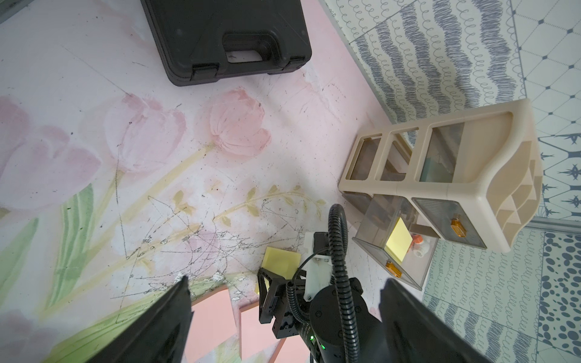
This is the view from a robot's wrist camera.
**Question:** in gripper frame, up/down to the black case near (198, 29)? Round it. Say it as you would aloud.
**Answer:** thirteen centimetres up

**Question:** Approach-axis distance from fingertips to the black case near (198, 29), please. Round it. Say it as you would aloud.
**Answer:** twenty-four centimetres

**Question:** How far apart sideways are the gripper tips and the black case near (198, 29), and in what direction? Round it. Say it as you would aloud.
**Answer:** eleven centimetres left

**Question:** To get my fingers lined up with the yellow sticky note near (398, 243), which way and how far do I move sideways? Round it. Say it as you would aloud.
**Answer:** twenty-three centimetres right

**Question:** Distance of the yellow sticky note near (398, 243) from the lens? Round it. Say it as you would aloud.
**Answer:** forty-two centimetres

